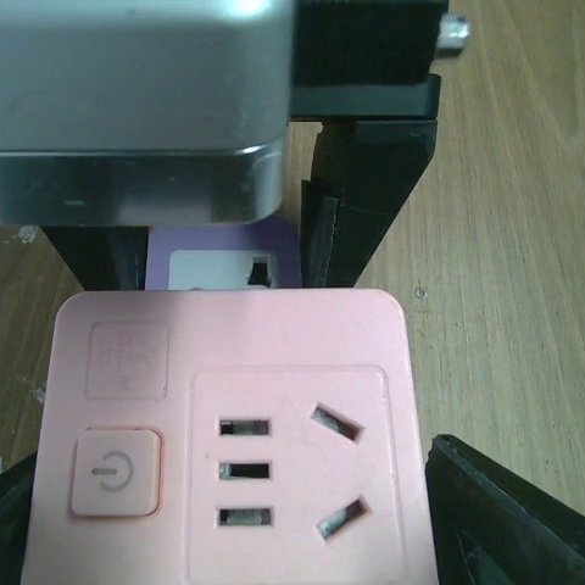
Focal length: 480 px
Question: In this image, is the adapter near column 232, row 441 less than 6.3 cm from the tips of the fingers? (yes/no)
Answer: yes

